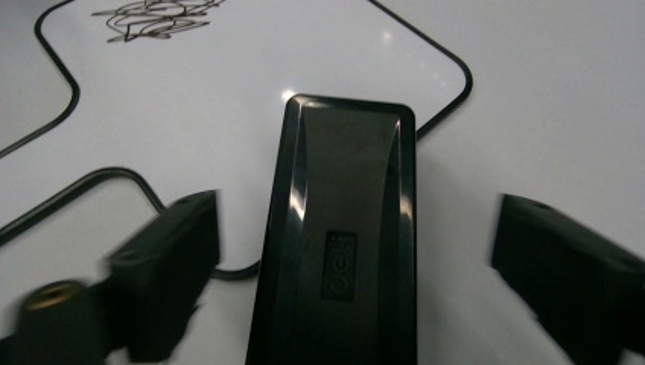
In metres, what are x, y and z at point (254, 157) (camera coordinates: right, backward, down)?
(-0.030, -0.150, -0.011)

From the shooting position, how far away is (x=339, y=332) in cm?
9.4

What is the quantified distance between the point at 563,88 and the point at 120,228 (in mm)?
219

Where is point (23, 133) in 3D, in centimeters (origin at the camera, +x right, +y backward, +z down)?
(-14.8, -16.3, -2.4)

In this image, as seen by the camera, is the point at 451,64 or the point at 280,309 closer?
the point at 280,309

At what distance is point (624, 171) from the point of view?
0.145m

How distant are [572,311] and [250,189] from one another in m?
0.115

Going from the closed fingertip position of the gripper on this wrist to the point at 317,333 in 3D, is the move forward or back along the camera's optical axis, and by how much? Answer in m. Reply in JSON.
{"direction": "back", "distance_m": 0.018}

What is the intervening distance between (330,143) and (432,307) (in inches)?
2.85

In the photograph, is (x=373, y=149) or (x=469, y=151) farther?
(x=469, y=151)

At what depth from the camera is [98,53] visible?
0.181 meters

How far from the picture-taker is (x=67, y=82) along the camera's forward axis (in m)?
0.175

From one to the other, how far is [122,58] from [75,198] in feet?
0.268

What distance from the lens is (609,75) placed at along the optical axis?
168 mm

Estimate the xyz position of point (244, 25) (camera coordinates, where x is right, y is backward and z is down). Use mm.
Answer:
(-44, -187, -89)

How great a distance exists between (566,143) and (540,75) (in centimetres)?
4.1

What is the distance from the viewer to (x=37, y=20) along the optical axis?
0.194 m

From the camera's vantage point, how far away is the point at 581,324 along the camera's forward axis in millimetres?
64

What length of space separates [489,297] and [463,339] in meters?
0.019

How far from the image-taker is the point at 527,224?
0.256 feet

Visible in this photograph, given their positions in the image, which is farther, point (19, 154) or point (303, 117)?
point (19, 154)

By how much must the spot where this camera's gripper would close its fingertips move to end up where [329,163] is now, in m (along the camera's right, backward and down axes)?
(-0.006, -0.003, -0.013)

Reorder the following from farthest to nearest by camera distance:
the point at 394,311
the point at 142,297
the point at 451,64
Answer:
the point at 451,64
the point at 394,311
the point at 142,297

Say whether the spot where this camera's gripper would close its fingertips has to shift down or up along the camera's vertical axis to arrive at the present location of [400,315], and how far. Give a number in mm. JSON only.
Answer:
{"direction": "down", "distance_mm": 32}

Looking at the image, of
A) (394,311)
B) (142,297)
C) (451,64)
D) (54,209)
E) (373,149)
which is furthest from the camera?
(451,64)

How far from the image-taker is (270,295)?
0.324 feet

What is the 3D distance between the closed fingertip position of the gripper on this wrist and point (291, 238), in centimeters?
2.3
